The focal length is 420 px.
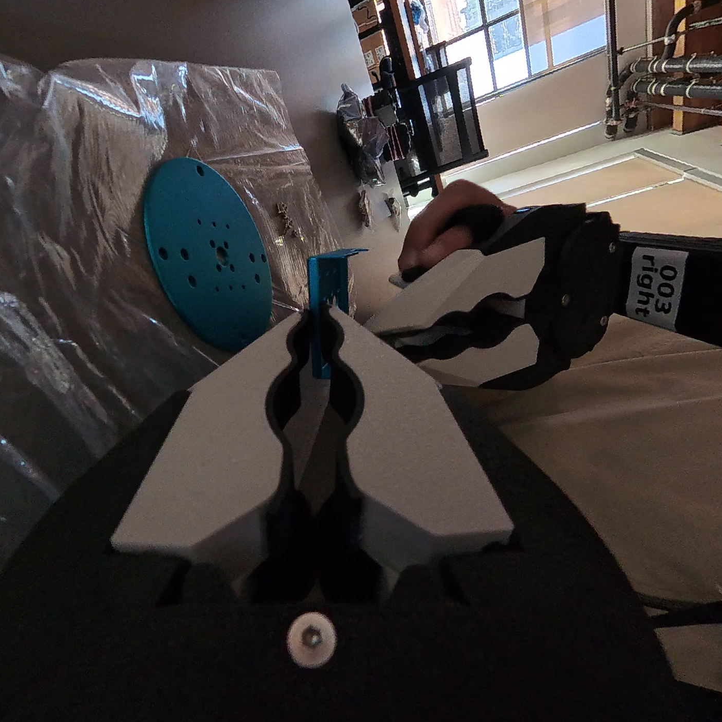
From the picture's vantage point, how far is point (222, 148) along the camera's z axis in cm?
18.8

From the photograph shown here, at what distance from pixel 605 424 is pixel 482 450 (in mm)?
262

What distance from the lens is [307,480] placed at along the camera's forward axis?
20.9cm

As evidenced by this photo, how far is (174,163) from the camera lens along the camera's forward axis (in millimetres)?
149

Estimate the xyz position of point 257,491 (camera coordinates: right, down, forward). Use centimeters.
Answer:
(-1.8, 2.2, 7.1)

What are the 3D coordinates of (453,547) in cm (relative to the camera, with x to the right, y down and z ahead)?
(1.4, 2.9, 6.7)

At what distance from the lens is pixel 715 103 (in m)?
4.249

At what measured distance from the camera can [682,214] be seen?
3512 millimetres

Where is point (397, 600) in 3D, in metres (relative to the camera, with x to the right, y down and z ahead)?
(0.005, 0.033, 0.058)

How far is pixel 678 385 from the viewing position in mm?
310

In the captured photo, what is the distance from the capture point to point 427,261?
0.740ft

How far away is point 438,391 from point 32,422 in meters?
0.091

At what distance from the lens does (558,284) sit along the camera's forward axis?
215mm

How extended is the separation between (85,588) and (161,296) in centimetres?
9.9

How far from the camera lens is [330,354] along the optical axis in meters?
0.129
